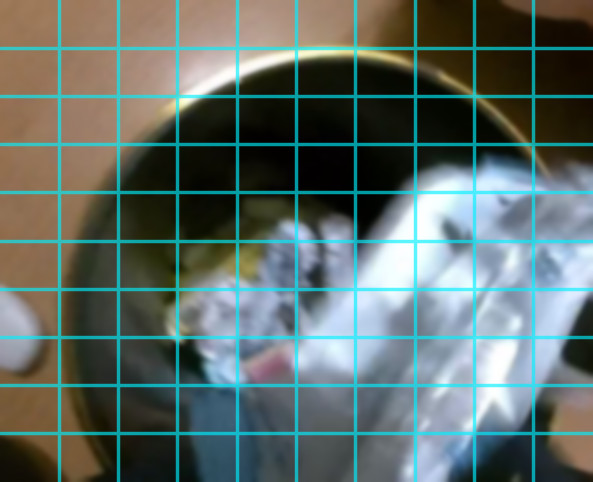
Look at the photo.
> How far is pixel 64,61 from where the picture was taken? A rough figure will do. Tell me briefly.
Looks like 25 cm.
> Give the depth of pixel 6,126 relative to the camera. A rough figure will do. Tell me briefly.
24 cm, roughly.
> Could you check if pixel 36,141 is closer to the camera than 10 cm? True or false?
False
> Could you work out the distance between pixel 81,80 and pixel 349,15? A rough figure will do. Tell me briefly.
Roughly 17 cm in a straight line.
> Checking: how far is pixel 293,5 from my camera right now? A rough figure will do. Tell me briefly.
Around 27 cm.
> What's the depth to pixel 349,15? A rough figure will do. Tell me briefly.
About 27 cm.
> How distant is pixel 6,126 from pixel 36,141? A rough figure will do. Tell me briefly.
Somewhere around 3 cm.
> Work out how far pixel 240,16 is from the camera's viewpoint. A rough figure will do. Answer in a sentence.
It's about 27 cm away.
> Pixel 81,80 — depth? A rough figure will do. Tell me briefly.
Looks like 25 cm.
